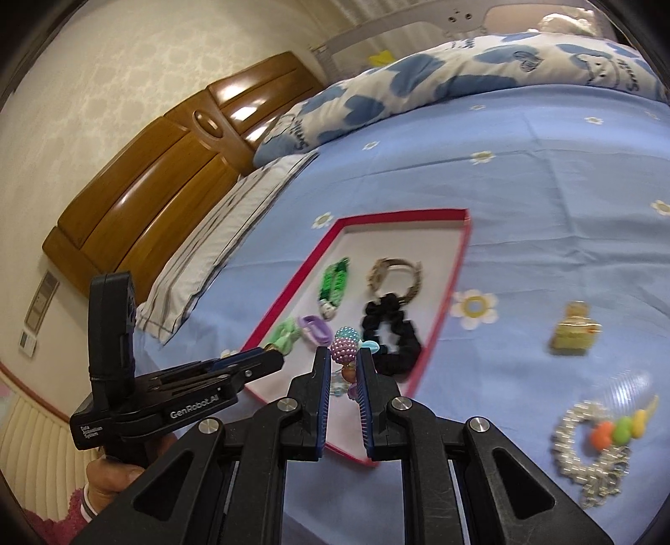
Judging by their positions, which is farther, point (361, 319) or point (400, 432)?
point (361, 319)

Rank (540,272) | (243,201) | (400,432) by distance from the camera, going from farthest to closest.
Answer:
(243,201), (540,272), (400,432)

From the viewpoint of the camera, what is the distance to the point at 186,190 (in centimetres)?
87.1

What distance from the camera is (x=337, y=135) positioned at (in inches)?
32.03

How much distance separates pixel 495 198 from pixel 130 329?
1.342ft

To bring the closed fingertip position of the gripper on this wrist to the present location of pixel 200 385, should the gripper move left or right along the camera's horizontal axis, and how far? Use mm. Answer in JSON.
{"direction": "left", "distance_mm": 85}

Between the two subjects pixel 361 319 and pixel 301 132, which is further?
pixel 301 132

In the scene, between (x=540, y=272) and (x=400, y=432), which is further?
(x=540, y=272)

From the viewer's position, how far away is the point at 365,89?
0.689 m

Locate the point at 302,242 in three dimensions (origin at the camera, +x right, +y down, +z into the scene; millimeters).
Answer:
(-71, -85, 468)

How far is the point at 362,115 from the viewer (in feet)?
2.413

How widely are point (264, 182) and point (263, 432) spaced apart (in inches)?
31.24

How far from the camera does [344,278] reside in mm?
331

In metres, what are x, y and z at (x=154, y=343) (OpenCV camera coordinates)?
(-0.475, 0.142, 0.522)

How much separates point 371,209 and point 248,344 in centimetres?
28.7

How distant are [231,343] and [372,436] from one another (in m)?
0.355

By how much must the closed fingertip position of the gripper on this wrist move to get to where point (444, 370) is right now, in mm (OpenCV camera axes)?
(86, 33, 68)

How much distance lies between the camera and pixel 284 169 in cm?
76.4

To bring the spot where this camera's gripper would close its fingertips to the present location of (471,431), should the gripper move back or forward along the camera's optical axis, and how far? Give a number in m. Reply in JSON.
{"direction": "back", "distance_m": 0.070}

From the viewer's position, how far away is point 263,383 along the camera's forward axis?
28.7 cm

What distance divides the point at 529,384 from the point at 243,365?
22.3 centimetres

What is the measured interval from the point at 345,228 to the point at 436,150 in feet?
0.858

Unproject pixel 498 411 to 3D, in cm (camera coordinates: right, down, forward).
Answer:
(11.7, 9.2, 15.0)

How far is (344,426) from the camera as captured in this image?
205mm

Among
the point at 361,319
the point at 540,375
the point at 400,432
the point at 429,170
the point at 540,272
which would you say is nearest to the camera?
the point at 400,432

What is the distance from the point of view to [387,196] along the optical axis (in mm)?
421

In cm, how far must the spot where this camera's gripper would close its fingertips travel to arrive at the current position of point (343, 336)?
1.2
